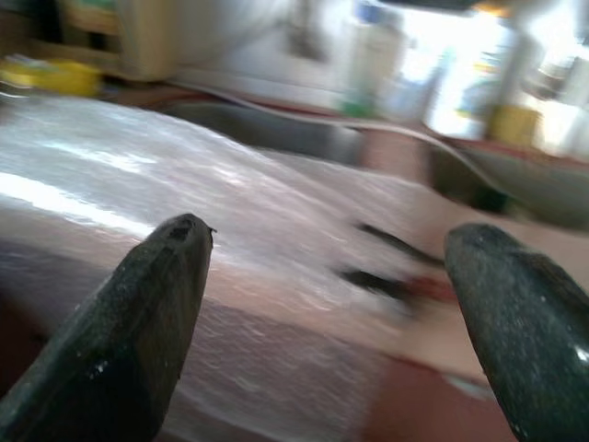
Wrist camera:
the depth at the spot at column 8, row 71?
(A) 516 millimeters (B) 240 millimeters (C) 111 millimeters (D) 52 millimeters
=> A
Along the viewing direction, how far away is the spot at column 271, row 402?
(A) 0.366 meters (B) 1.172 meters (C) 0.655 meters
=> A
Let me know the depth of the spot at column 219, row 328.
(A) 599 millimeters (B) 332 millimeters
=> B
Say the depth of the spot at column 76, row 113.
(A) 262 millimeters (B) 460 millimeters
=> B
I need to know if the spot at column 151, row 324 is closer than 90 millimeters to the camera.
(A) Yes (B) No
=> A
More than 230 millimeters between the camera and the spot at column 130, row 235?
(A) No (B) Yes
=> B
